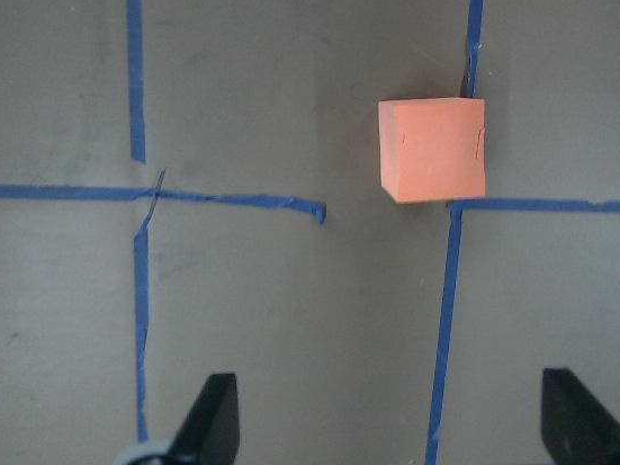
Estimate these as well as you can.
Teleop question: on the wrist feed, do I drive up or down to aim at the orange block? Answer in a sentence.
Move up in the image.
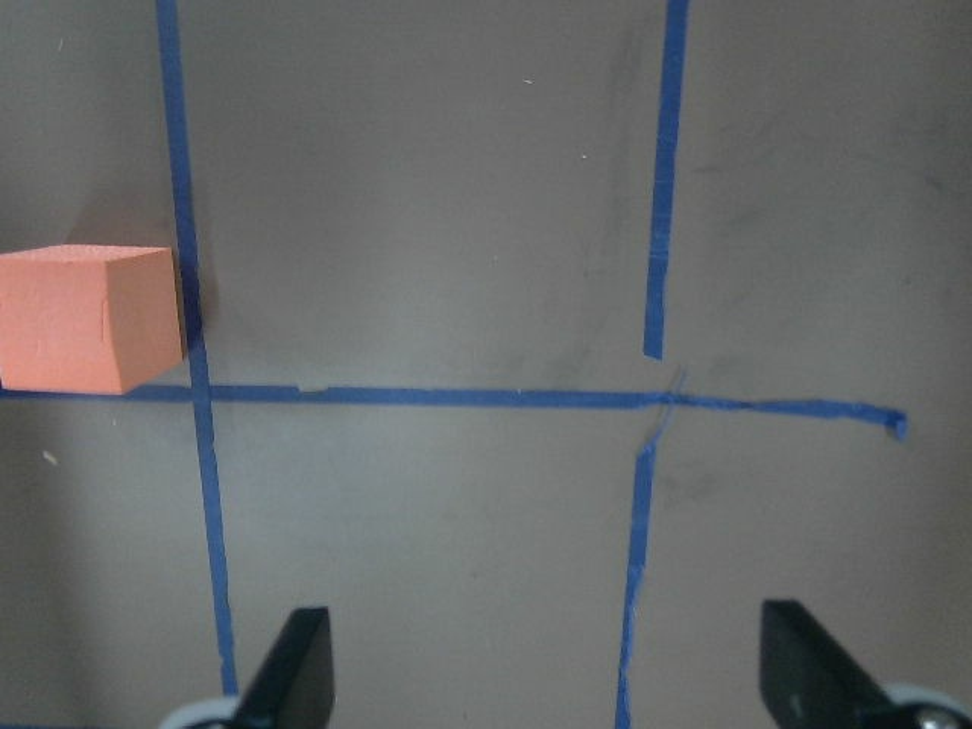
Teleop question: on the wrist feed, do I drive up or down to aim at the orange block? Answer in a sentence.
Move up in the image.
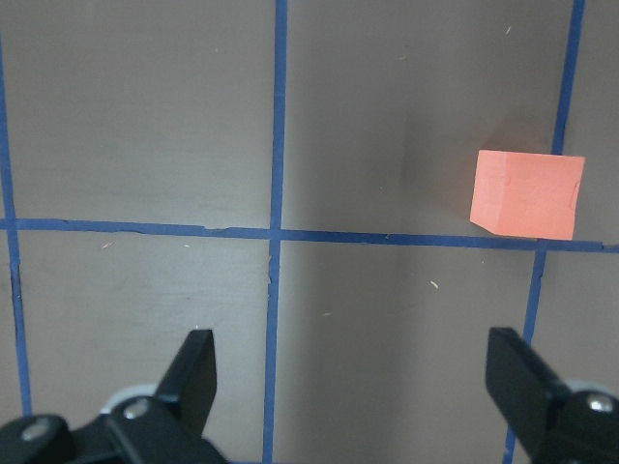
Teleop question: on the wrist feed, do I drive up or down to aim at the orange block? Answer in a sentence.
Move up in the image.
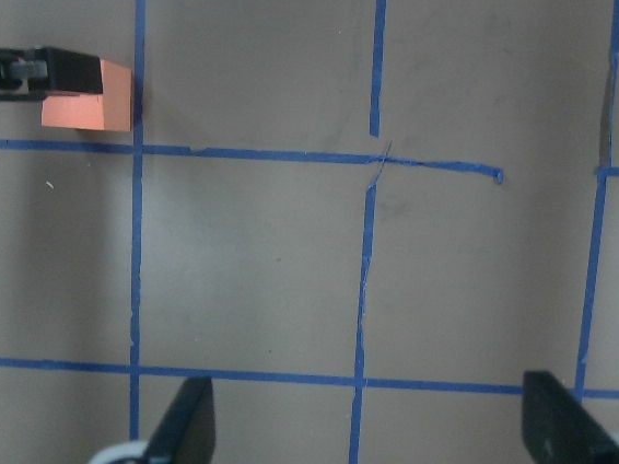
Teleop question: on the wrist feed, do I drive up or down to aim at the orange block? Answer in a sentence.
Move up in the image.
